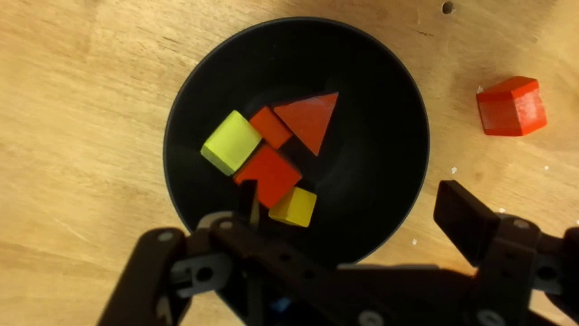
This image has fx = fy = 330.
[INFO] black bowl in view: true
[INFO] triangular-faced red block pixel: (309, 120)
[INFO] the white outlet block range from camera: not in the image
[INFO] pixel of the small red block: (270, 126)
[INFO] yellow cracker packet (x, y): no yellow cracker packet in this image
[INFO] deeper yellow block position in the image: (295, 208)
